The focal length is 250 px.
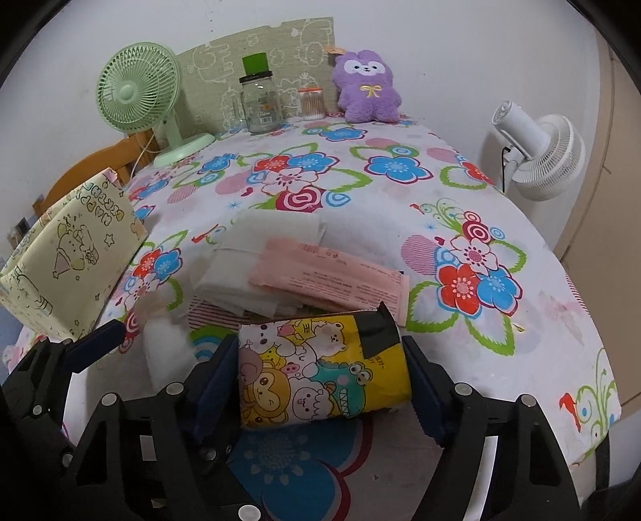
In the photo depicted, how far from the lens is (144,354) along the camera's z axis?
0.437 feet

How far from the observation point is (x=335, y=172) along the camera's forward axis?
10.54 inches

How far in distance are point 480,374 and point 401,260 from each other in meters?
0.091

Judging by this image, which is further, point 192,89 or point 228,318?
point 192,89

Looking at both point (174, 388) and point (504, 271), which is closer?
point (174, 388)

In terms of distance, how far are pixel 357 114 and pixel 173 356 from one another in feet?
1.659

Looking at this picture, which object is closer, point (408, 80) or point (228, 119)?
point (408, 80)

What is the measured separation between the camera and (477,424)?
0.167ft

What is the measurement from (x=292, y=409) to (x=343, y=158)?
0.295 m

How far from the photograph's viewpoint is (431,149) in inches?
12.15

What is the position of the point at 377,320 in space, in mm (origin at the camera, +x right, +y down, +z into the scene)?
(27, 21, 108)

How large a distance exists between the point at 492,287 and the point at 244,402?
162 mm

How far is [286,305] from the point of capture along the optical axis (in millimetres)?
141

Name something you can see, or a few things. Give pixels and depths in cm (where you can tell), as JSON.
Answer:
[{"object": "pale yellow gift box", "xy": [68, 257]}, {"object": "glass mason jar", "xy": [261, 102]}, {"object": "white fan", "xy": [541, 152]}, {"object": "green desk fan", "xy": [140, 96]}, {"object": "worktop", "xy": [461, 168], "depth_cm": 25.8}, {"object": "purple plush toy", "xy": [369, 86], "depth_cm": 39.1}]

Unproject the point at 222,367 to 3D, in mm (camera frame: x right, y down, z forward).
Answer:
(-37, 36, 86)

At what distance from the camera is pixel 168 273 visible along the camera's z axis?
18.6 centimetres

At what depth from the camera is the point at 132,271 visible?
0.197m

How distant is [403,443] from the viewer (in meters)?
0.088
